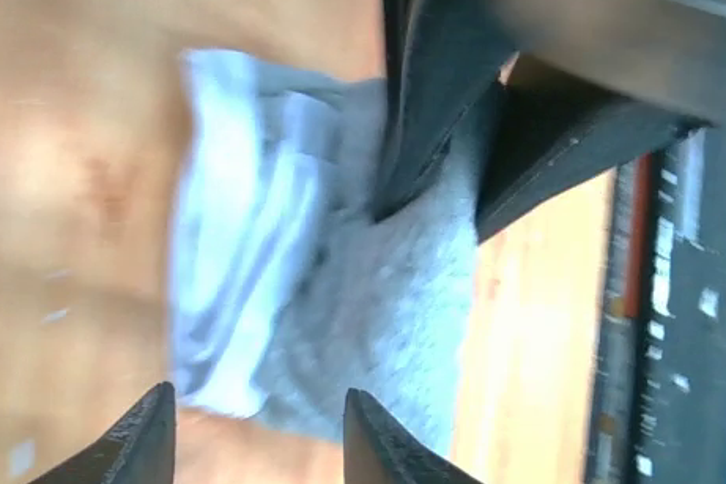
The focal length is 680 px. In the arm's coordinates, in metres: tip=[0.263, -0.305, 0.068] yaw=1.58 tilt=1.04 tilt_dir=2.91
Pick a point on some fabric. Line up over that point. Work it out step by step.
Fabric: pixel (322, 297)
Spot straight below the gripper: (206, 400)
Gap right in the picture ≈ 0.030 m
Gap up in the picture ≈ 0.029 m
Picture right, in the arm's axes = (cos(yaw), sin(yaw)) = (cos(1.58), sin(1.58)) = (-0.009, 1.000)
Picture up, in the arm's axes = (-sin(yaw), cos(yaw)) = (-1.000, -0.009)
Move = gap right · picture right + gap up · picture up = 0.030 · (-0.009, 1.000) + 0.029 · (-1.000, -0.009) = (-0.029, 0.030) m
Goal = tip + move = (0.263, -0.305) + (-0.029, 0.030) = (0.234, -0.275) m
Length of the move = √((-0.029)² + 0.030²) = 0.042 m
Lined up before the move (within 0.02 m)? 0.042 ≥ 0.02, so no
